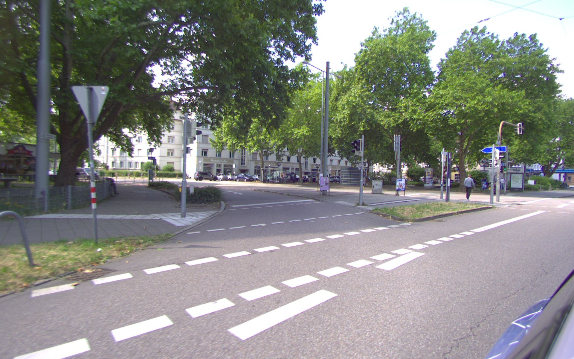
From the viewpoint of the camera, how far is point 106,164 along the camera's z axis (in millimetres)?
77636

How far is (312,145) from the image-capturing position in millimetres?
49642

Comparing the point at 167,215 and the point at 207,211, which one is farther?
the point at 207,211

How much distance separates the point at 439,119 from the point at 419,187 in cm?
1000

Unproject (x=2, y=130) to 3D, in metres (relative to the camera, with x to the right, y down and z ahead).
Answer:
(-28.05, -4.39, 29.68)

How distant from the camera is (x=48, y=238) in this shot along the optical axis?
20.3 feet

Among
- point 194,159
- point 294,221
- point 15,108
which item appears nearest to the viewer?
point 294,221

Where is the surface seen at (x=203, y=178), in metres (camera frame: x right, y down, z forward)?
(-14.56, 0.38, 54.19)

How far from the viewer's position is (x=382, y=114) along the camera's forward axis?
118 ft

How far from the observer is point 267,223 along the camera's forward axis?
923 cm

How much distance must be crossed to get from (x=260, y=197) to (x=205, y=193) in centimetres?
499

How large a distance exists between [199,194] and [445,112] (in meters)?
29.5

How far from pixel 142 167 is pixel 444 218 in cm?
6522

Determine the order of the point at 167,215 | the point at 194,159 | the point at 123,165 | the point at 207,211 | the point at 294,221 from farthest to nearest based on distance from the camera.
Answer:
the point at 123,165 → the point at 194,159 → the point at 207,211 → the point at 167,215 → the point at 294,221

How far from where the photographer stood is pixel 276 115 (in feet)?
68.6

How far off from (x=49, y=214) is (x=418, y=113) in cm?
3421

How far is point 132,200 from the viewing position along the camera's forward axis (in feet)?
53.2

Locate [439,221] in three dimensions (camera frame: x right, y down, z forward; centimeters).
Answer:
(536, 149, 1018)

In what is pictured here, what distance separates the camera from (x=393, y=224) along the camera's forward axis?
9.33 meters

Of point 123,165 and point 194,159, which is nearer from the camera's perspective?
point 194,159

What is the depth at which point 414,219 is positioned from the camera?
33.6 feet

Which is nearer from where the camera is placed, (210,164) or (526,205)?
(526,205)

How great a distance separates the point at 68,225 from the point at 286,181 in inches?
1909
